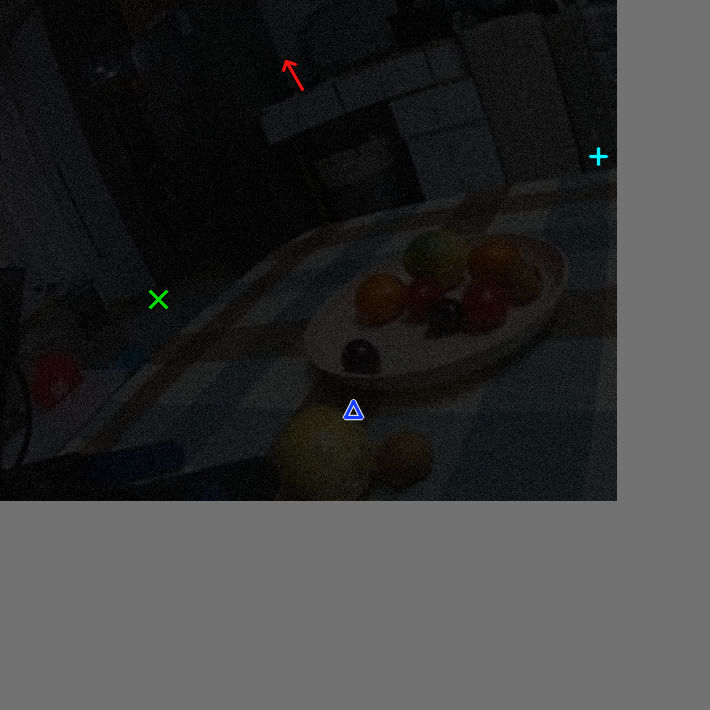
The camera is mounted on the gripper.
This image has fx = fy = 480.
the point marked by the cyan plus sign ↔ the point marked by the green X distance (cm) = 304.0
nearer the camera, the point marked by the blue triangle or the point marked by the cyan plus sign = point marked by the blue triangle
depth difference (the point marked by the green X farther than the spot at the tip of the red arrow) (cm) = 73.5
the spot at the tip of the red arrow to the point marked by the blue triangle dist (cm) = 278.9
